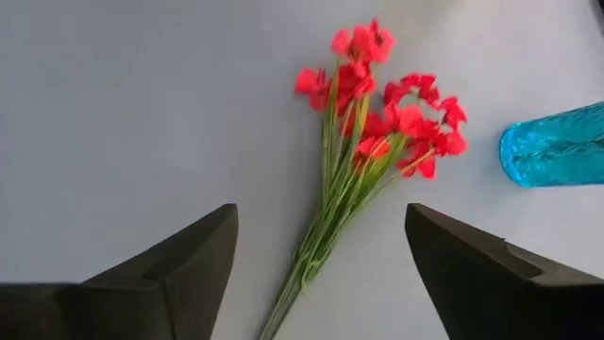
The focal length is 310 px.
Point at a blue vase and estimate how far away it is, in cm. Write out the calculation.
Location: (552, 146)
Opposite edges: (551, 115), (553, 185)
Apparent size = √((553 - 551)² + (185 - 115)²) = 70 px
Physical size ≈ 5.9 cm
Distance = focal length × physical size / apparent size = 310 × 5.9 / 70 = 26.1 cm
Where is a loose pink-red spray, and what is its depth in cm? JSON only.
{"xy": [411, 121], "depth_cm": 21.8}
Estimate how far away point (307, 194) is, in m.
0.23
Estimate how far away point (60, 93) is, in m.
0.20
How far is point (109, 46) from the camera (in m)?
0.21
